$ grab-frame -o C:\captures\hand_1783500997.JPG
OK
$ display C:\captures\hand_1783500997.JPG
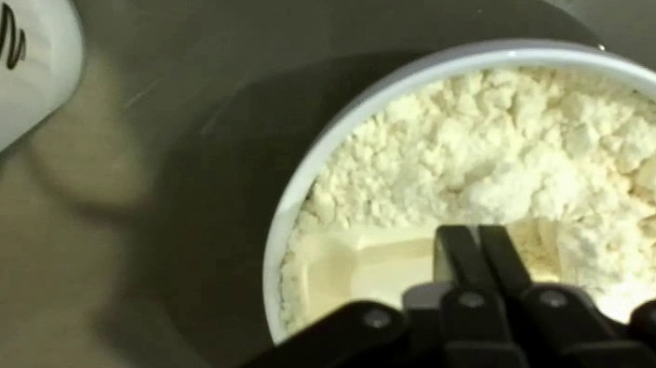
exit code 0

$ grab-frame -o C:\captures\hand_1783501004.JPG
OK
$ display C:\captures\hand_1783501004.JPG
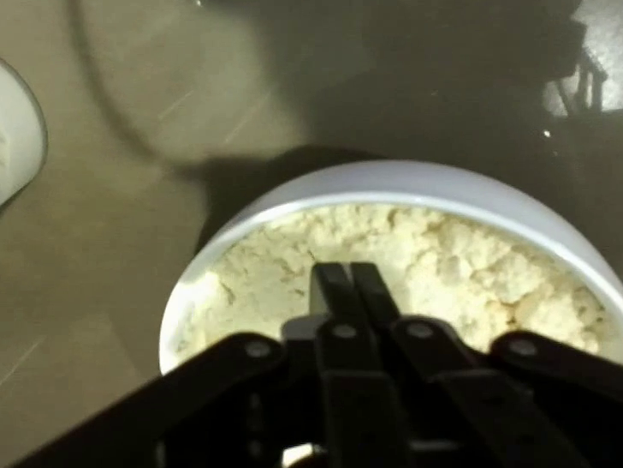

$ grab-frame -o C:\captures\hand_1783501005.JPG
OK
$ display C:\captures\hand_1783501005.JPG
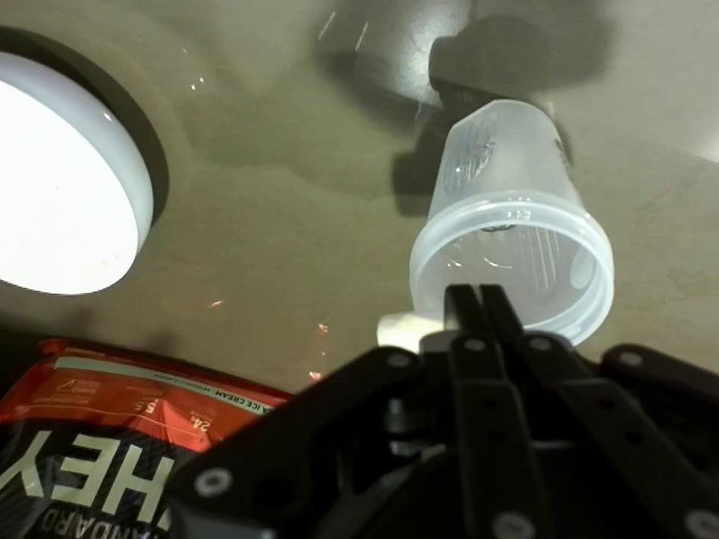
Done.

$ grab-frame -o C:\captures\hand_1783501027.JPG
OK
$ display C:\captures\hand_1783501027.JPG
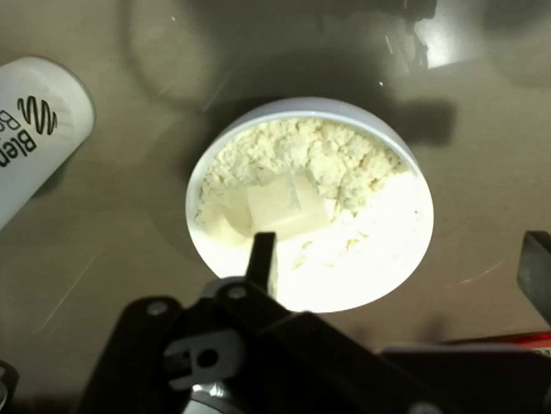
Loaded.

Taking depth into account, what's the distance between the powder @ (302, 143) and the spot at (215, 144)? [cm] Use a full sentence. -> From the powder @ (302, 143) to the spot at (215, 144) it is 5.2 centimeters.
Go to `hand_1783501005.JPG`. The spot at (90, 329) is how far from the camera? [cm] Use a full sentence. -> The camera is separated from the spot at (90, 329) by 53.7 centimeters.
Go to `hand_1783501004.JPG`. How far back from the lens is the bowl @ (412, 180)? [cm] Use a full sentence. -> Looking through the camera, the bowl @ (412, 180) is about 18.7 centimeters away.
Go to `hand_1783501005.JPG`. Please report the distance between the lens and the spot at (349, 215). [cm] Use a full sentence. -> The z-distance from the camera to the spot at (349, 215) is 39.6 centimeters.
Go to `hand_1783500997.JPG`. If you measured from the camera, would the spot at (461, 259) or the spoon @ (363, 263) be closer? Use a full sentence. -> Of the two, the spot at (461, 259) and the spoon @ (363, 263), the one nearest the camera is the spot at (461, 259).
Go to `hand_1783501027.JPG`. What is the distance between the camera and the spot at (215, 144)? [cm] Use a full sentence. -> Along the camera's viewing axis, the spot at (215, 144) is 27.6 centimeters out.
